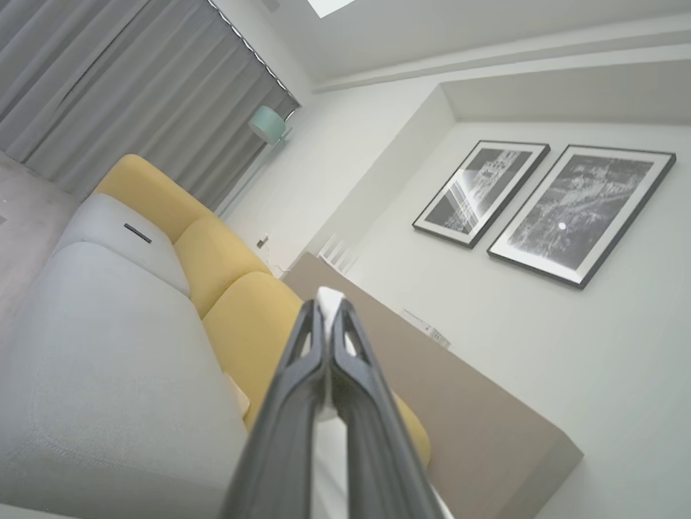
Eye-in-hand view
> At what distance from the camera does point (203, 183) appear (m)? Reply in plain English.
Roughly 3.64 m from the viewpoint.
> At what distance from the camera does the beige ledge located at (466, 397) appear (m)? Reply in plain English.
Roughly 1.06 m from the viewpoint.
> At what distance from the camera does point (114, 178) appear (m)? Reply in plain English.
Roughly 2.50 m from the viewpoint.
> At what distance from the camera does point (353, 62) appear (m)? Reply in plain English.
Roughly 3.18 m from the viewpoint.
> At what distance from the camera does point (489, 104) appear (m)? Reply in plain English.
Roughly 2.14 m from the viewpoint.
